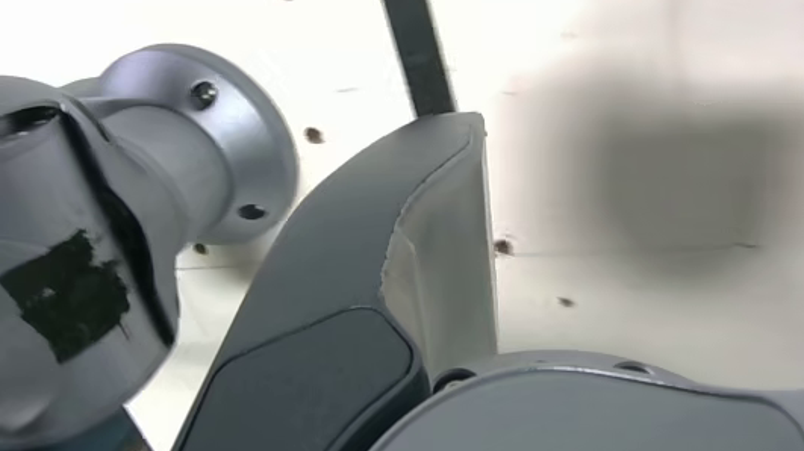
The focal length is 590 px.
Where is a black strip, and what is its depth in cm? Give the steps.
Pixel: (414, 35)
Edges: (392, 31), (432, 21)
Span in pixels = √((432 − 392)² + (31 − 21)²) = 41 px
True span ≈ 1.7 cm
Depth = focal length × true span ÷ span in pixels = 590 × 1.7 ÷ 41 = 24.5 cm
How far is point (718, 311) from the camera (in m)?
0.275
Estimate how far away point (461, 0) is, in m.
0.233
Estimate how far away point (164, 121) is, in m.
0.252
